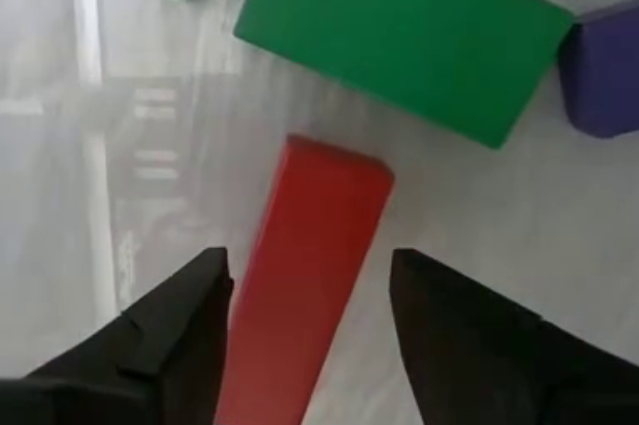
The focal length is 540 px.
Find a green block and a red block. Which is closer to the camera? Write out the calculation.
Green block: pixel (405, 12), depth: about 10.5 cm
Red block: pixel (305, 285), depth: about 12.7 cm
Depths: 10.5 < 12.7
Closer: green block
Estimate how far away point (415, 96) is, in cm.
11.0
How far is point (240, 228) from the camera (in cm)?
13.9
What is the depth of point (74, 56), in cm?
12.9
